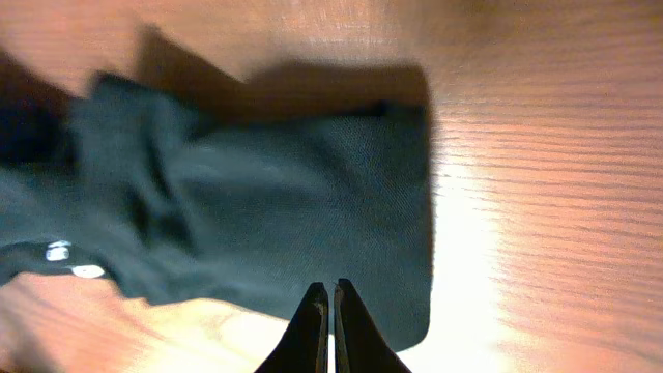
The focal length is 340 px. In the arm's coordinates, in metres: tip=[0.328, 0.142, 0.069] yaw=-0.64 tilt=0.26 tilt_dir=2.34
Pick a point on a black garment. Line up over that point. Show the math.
Black garment: pixel (229, 212)
Going straight down, the gripper lands at: (365, 211)
Offset right in the image ≈ -0.064 m
Offset up in the image ≈ -0.005 m
Image right, in the arm's axes = (cos(yaw), sin(yaw)) = (cos(-0.64), sin(-0.64)) = (0.802, -0.597)
Image up, in the arm's axes = (-sin(yaw), cos(yaw)) = (0.597, 0.802)
Move = offset right · image right + offset up · image up = -0.064 · (0.802, -0.597) + (-0.005) · (0.597, 0.802) = (-0.054, 0.034) m
New position = tip + move = (0.328, 0.142) + (-0.054, 0.034) = (0.274, 0.176) m
Distance to move = √((-0.054)² + 0.034²) = 0.064 m
Lined up to begin with (within 0.02 m)? 0.064 ≥ 0.02, so no
